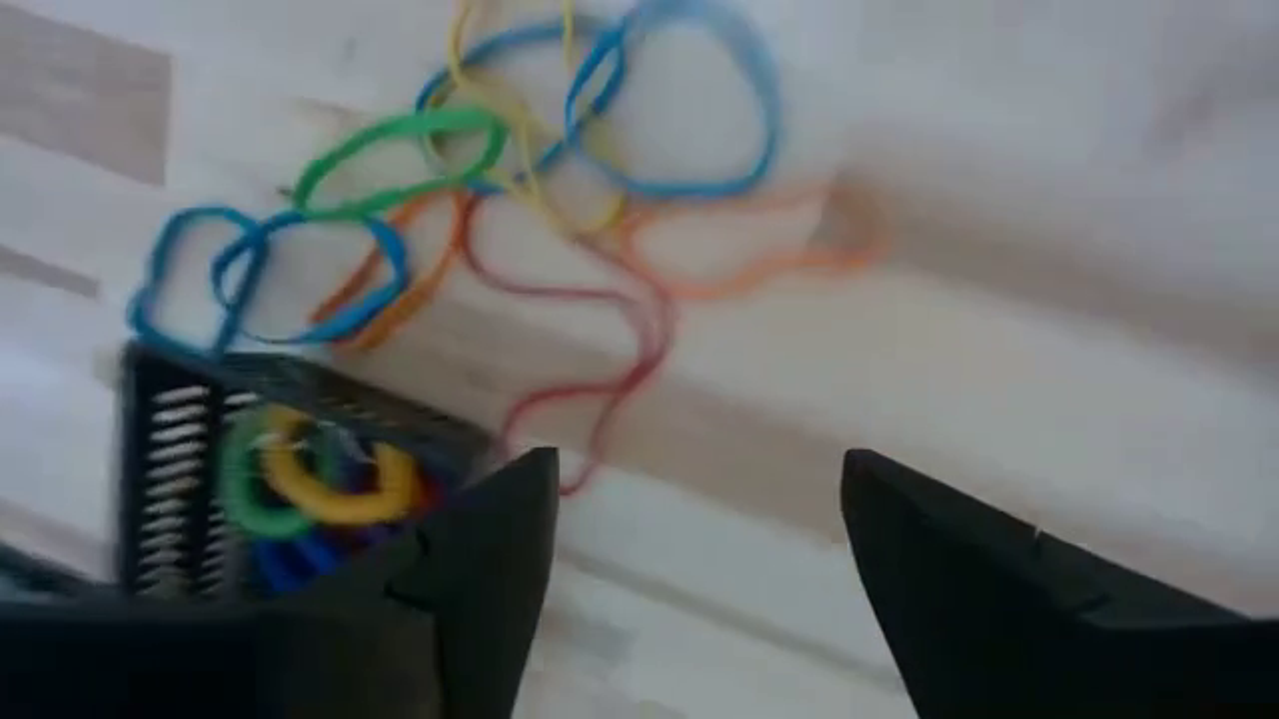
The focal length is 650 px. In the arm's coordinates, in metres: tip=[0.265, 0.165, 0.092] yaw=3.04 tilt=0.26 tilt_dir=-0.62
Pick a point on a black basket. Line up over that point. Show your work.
Black basket: pixel (184, 390)
Where the gripper would land: (748, 350)
Error right in the image ≈ -0.171 m
Error up in the image ≈ -0.011 m
Image right, in the arm's axes = (cos(yaw), sin(yaw)) = (cos(3.04), sin(3.04)) = (-0.995, 0.101)
Image up, in the arm's axes = (-sin(yaw), cos(yaw)) = (-0.101, -0.995)
Move = error right × image right + error up × image up = -0.171 × (-0.995, 0.101) + (-0.011) × (-0.101, -0.995) = (0.171, -0.006) m
New position = tip + move = (0.265, 0.165) + (0.171, -0.006) = (0.436, 0.159) m
Length of the move = √(0.171² + (-0.006)²) = 0.171 m
Lined up already (within 0.02 m)? 0.171 ≥ 0.02, so no
